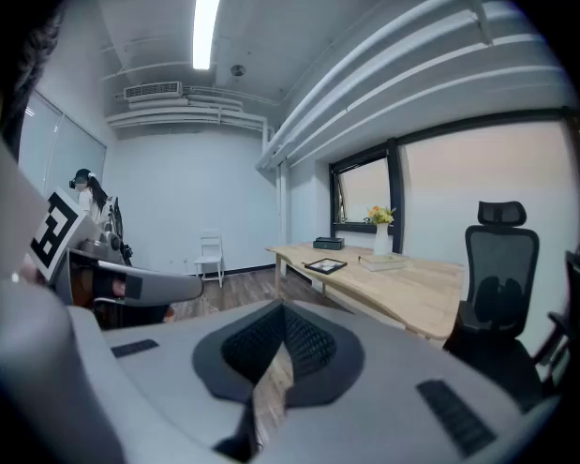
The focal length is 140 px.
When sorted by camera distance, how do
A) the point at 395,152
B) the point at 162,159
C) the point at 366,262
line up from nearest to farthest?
the point at 366,262 → the point at 395,152 → the point at 162,159

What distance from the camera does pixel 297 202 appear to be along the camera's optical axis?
2279 mm

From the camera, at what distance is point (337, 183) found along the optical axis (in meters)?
1.913

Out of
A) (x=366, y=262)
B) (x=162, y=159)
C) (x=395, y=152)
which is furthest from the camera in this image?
(x=162, y=159)

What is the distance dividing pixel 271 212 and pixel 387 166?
79.18 inches

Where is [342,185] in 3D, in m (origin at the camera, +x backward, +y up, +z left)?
(-1.910, 0.671, -0.750)

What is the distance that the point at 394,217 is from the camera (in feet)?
3.850

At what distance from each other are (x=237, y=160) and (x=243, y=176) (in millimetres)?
319

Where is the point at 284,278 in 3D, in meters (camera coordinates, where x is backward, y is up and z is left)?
(-2.301, -0.788, 0.094)

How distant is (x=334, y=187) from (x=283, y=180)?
0.868 m

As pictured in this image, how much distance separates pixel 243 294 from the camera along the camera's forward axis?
1792mm

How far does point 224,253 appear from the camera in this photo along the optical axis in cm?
236.8

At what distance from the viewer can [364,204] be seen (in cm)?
167.5

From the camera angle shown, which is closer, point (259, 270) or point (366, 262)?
point (366, 262)

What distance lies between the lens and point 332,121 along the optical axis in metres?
1.216

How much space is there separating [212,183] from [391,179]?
2549 mm

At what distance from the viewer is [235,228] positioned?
2.426 m

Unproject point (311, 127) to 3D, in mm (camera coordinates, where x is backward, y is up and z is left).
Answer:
(-1307, 1108, -234)

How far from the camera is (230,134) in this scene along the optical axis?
2.217m

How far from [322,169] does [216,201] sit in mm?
1790

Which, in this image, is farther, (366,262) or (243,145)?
(243,145)

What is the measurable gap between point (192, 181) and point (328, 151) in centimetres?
215.8
